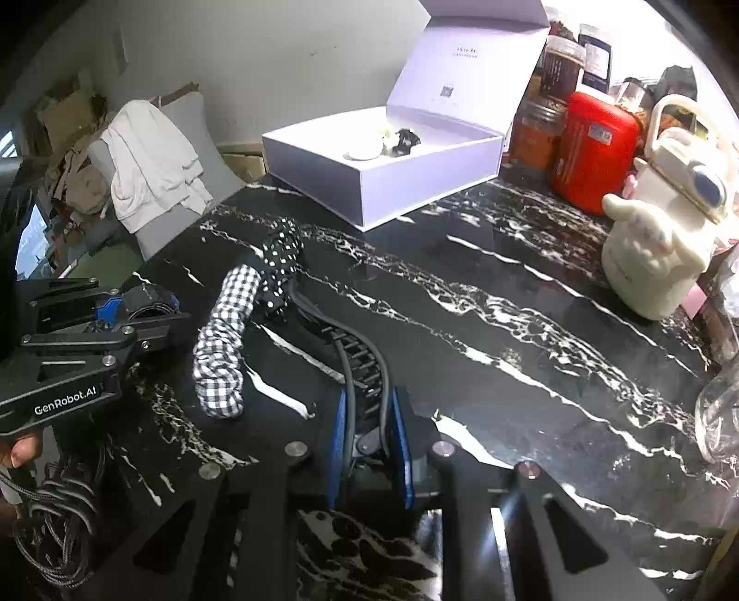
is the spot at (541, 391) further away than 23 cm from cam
no
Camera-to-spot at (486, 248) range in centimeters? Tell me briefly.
The depth at the spot at (486, 248) is 22.1 cm.
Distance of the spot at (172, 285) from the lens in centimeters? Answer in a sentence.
The z-distance from the camera to the spot at (172, 285) is 21.7 cm.
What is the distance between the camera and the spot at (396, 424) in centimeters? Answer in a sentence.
The camera's distance to the spot at (396, 424) comes out to 9.4 cm.
